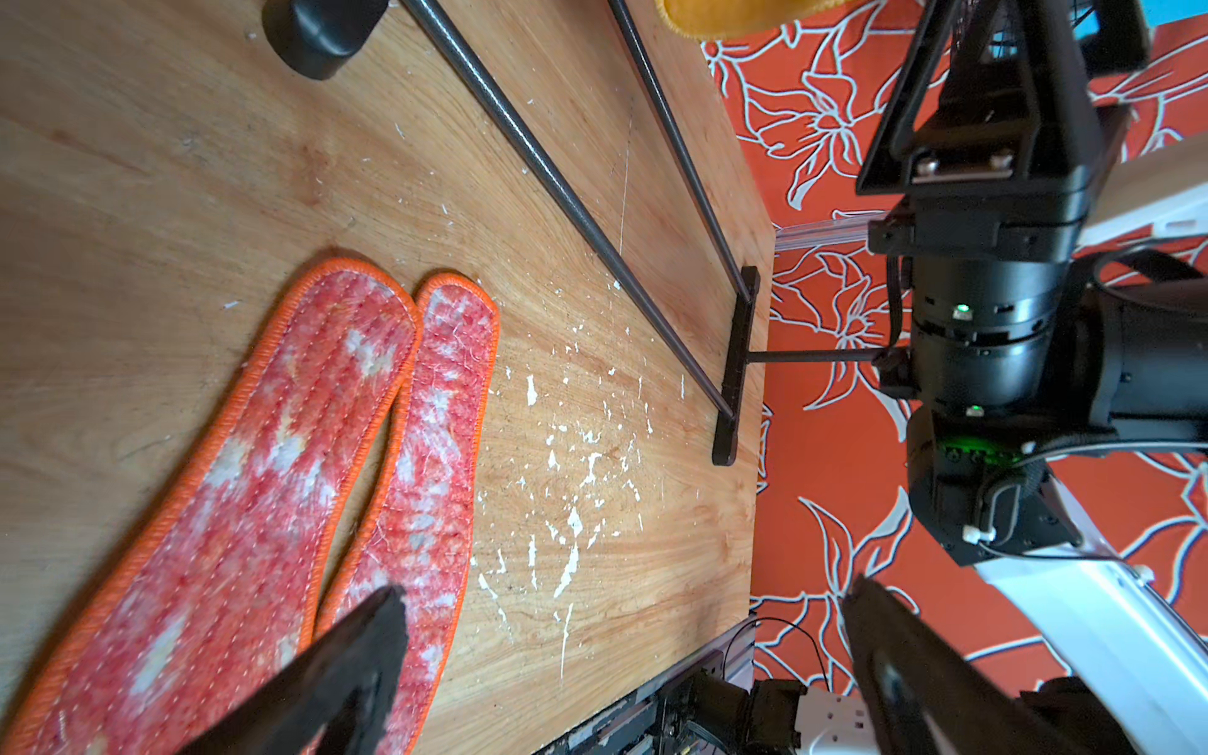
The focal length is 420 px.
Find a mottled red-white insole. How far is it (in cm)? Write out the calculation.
Position in the image: (195, 622)
Opposite edges: (168, 495), (316, 591)
Apparent span = √((316 − 168)² + (591 − 495)²) = 176 px
Actual span ≈ 6.4 cm
Depth = focal length × actual span ÷ apparent span = 420 × 6.4 ÷ 176 = 15.3 cm
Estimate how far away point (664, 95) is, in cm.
43.5
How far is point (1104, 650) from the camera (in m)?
0.224
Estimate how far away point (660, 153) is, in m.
0.454
